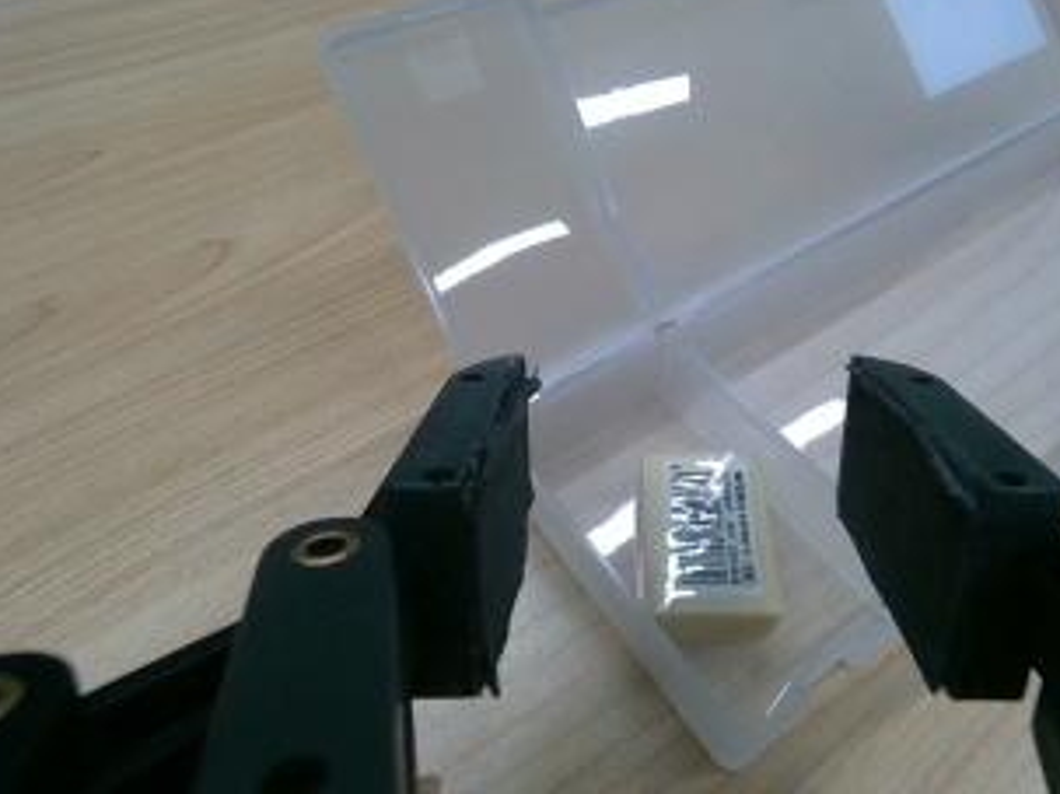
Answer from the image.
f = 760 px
(1) The white eraser would fall on which page of a book spread, right or left, if the image is printed mirrored?
Solution: Left
(2) If each half of the frame held a separate inventory, which half's inventory, left or right, would be missing the white eraser?
Solution: Left
